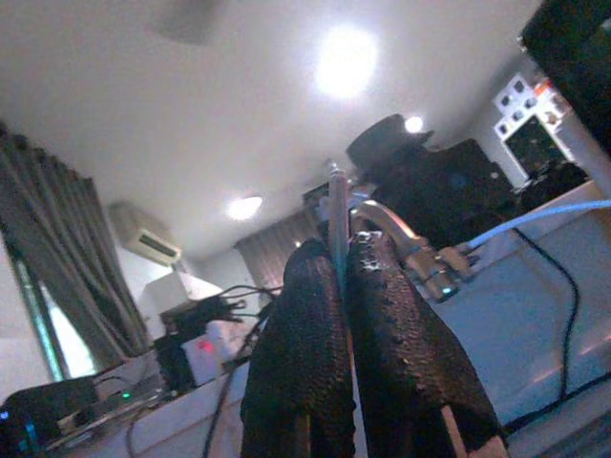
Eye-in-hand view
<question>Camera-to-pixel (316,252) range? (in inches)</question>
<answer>3.4 inches</answer>
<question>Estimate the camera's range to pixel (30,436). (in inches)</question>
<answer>20.6 inches</answer>
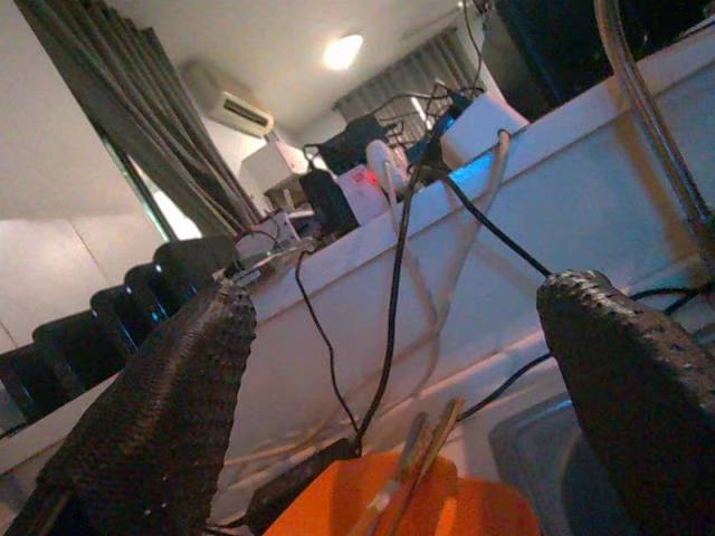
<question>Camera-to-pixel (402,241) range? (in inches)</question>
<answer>16.4 inches</answer>
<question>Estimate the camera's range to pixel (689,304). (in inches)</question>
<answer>16.6 inches</answer>
